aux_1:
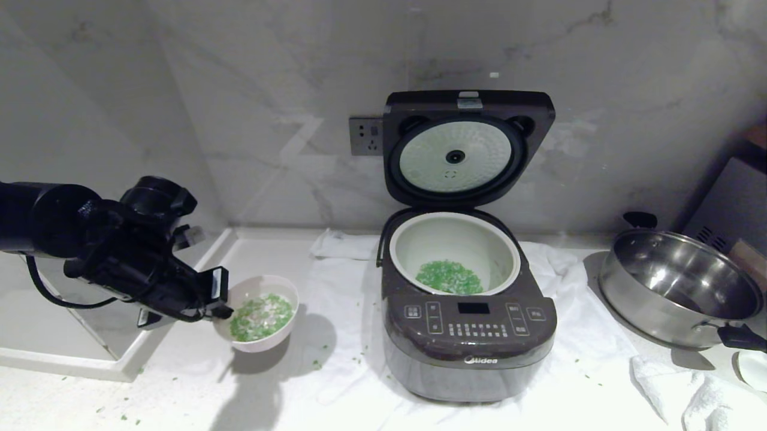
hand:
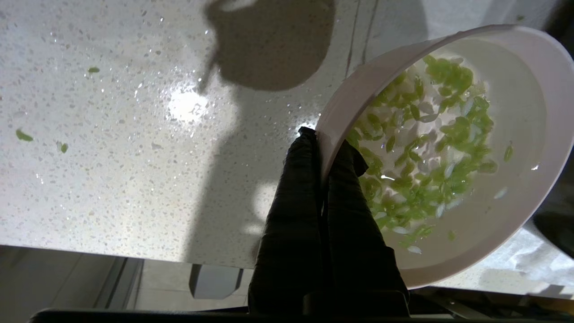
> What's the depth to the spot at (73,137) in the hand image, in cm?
about 25.0 cm
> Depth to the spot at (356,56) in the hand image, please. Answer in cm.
about 28.1 cm
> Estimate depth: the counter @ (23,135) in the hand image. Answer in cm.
about 24.0 cm
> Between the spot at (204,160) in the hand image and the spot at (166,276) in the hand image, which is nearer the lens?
the spot at (204,160) in the hand image
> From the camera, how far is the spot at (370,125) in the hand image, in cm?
about 14.1 cm
